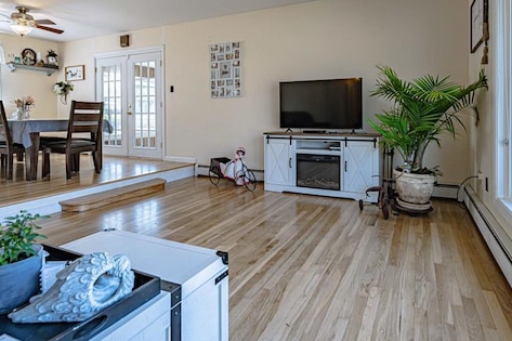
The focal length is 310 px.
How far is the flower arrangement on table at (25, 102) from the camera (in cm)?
439.3
